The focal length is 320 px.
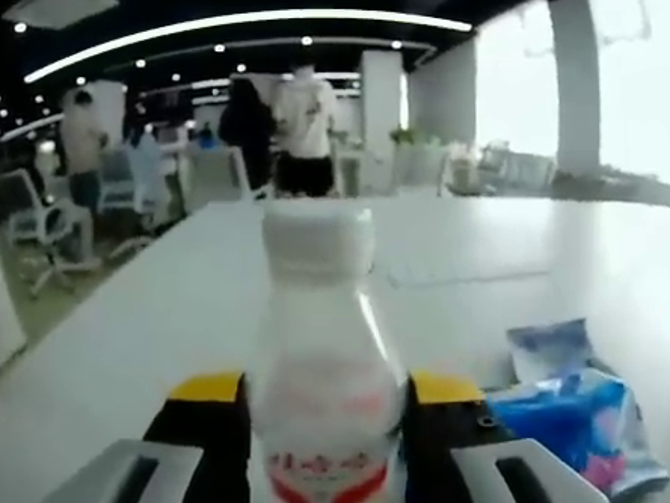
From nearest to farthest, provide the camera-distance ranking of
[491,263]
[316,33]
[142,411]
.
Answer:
[142,411], [491,263], [316,33]

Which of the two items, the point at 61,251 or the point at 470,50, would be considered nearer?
the point at 61,251

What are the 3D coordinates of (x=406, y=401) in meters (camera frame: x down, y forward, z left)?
(0.047, 0.092, -0.023)

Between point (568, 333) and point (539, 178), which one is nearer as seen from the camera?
point (568, 333)

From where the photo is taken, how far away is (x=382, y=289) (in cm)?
42.0

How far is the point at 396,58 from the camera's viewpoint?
5008 mm

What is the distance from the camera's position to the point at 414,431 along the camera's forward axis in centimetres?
7.6

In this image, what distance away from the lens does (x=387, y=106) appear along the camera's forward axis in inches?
207.31

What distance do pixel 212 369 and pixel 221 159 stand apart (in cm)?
205.6

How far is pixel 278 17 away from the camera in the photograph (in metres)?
3.22

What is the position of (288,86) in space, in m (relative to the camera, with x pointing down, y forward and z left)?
(-1.310, 2.301, 0.359)

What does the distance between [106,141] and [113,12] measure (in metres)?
1.82

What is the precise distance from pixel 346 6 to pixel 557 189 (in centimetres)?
340.1

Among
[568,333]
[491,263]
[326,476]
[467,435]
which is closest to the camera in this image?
[467,435]

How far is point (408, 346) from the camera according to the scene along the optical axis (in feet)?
0.99

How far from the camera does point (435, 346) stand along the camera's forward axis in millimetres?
299

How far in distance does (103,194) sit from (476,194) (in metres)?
3.22

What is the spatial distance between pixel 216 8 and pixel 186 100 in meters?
1.48

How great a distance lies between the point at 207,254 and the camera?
21.36 inches

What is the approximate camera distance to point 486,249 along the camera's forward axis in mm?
549

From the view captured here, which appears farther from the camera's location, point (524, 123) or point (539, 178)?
point (524, 123)

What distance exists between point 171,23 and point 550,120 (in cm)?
468.6

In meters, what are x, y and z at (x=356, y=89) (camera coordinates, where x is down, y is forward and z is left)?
(-2.930, 5.308, -0.422)
